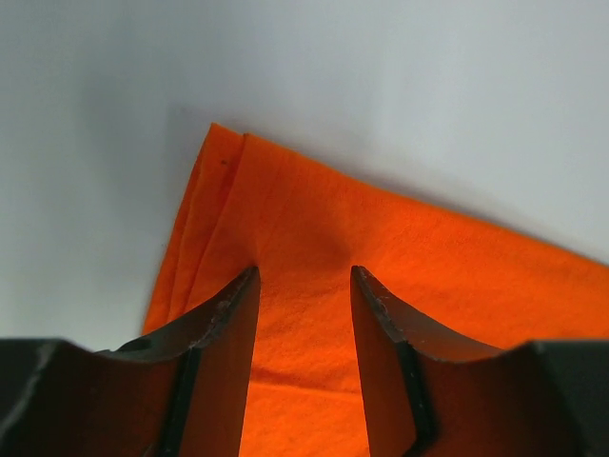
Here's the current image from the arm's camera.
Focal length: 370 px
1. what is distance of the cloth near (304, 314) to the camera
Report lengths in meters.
0.161 m from the camera.
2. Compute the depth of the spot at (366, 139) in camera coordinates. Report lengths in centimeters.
That's 14.8 cm.
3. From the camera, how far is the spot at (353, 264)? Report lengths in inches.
About 6.2 in from the camera.
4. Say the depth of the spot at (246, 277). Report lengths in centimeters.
12.9 cm.
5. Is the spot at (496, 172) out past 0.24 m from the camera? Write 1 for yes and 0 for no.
0
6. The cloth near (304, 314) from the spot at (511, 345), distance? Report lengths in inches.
Estimated: 4.6 in.
